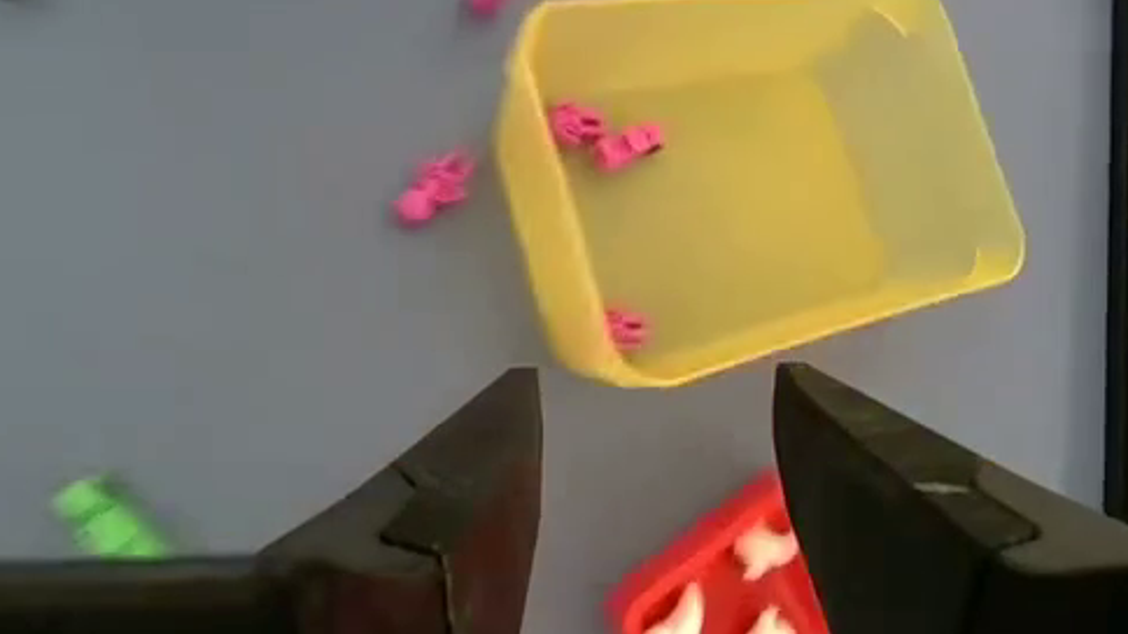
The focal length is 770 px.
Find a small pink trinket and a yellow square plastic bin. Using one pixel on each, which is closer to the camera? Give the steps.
Small pink trinket: pixel (436, 189), depth ≈ 26.9 cm
Yellow square plastic bin: pixel (814, 215), depth ≈ 33.9 cm
Comparison: 26.9 < 33.9
Answer: small pink trinket
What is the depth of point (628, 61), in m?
0.286
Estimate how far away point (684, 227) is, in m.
0.313
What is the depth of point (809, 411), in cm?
9.1
